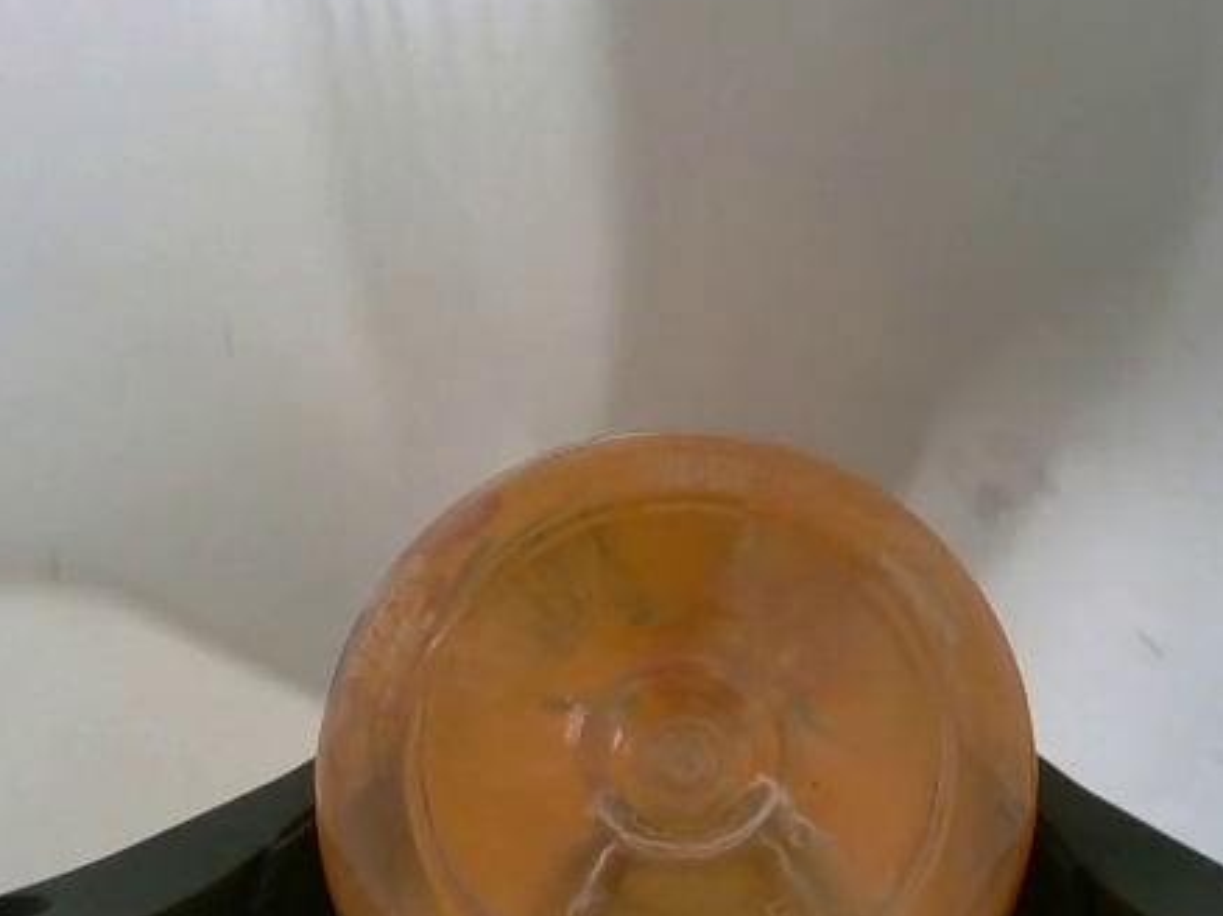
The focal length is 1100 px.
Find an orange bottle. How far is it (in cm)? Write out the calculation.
Position in the image: (677, 735)
Opposite edges: (319, 784), (1034, 784)
Apparent size = 1034 − 319 = 715 px
Actual size ≈ 6.2 cm
Distance = focal length × actual size / apparent size = 1100 × 6.2 / 715 = 9.5 cm
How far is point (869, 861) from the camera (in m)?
0.094
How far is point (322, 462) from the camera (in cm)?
18.2
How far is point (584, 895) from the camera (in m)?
0.094
